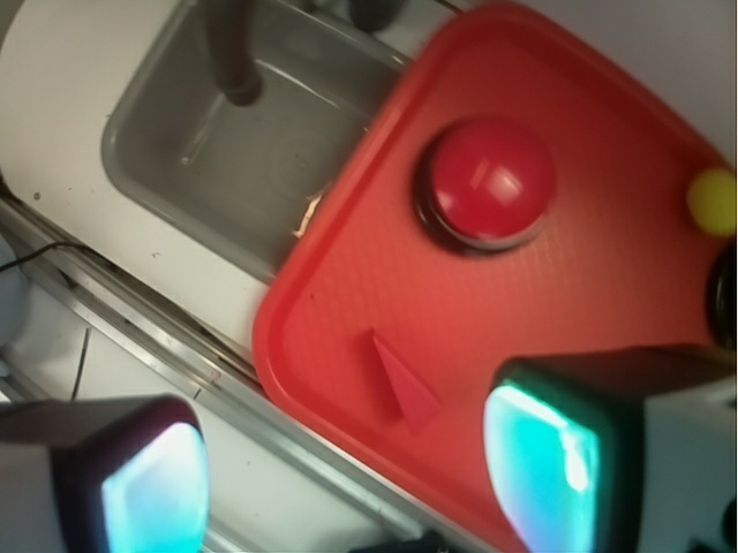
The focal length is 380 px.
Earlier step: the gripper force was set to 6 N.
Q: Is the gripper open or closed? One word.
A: Open
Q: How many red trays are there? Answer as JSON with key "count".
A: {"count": 1}
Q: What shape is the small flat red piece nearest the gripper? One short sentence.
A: It is a thin, pointed triangle.
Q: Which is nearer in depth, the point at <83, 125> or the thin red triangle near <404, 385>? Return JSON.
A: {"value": "thin red triangle near <404, 385>"}
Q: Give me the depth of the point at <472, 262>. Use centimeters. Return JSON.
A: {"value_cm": 24.4}
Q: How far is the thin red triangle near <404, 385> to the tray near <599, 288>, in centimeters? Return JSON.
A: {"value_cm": 14.3}
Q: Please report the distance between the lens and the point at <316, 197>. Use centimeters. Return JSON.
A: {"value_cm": 25.1}
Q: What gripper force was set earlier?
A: 6 N
